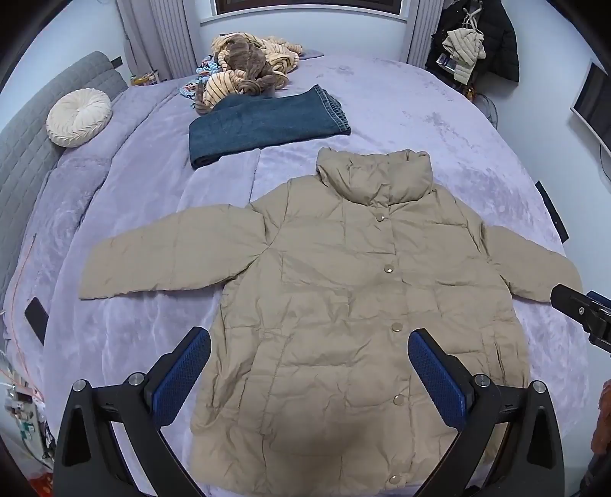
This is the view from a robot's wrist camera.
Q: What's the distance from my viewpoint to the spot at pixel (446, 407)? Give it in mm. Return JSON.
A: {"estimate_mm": 61}
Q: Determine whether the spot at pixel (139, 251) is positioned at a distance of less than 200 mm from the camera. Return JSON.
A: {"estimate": false}
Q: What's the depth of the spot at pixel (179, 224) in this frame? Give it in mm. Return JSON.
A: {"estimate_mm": 402}
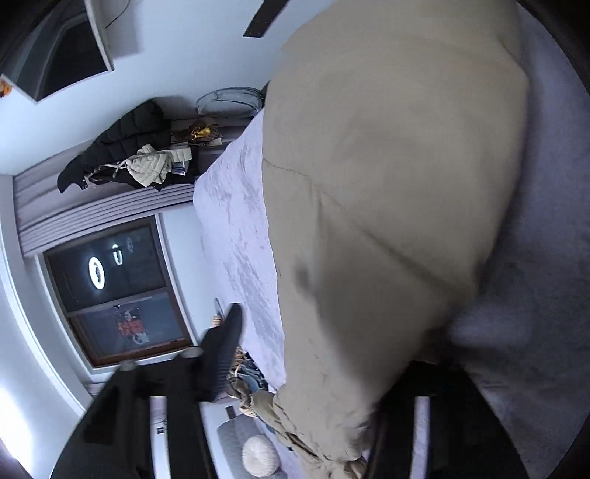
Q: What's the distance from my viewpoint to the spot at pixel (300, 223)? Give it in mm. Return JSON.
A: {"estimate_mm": 110}
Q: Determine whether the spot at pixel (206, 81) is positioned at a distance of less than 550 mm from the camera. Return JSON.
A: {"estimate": false}
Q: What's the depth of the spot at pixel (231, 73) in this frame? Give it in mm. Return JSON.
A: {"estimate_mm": 1000}
